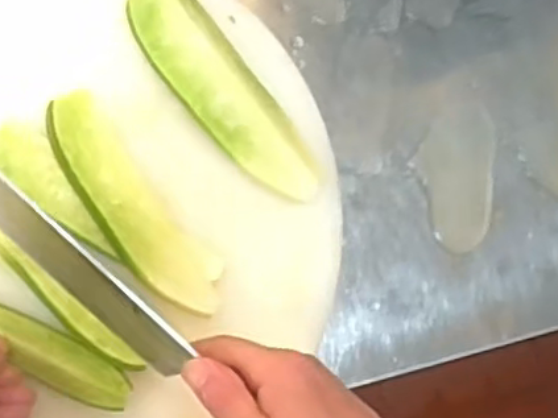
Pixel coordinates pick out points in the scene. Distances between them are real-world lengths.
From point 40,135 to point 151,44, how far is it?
0.10 m

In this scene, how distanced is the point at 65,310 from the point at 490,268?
337 mm

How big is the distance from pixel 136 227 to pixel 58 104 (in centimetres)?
9.9

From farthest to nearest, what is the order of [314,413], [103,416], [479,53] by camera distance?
[479,53]
[103,416]
[314,413]

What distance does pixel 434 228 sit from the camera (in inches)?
26.42

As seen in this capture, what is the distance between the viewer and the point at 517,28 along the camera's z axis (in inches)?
28.19

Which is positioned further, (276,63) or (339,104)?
(339,104)

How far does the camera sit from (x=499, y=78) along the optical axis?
27.78 inches

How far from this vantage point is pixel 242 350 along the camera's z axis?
1.461ft

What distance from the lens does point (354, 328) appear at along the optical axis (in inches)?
25.03

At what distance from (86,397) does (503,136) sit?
0.39 meters

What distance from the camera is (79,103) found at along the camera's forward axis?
0.56 metres

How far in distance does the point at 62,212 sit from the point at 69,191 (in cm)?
1.5

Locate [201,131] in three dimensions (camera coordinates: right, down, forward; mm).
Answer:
(-55, -55, 584)

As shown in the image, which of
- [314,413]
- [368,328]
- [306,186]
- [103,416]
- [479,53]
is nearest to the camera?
[314,413]

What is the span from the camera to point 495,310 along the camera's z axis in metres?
0.67

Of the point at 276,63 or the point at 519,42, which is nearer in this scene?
the point at 276,63

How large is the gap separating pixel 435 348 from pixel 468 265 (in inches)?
2.76

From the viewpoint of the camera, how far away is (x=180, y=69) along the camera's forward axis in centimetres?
56.6

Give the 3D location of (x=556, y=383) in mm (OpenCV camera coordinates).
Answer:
(463, 296, 1458)

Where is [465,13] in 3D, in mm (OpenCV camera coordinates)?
(150, -159, 713)

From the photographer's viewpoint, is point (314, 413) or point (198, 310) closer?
point (314, 413)

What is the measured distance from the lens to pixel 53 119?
546 millimetres
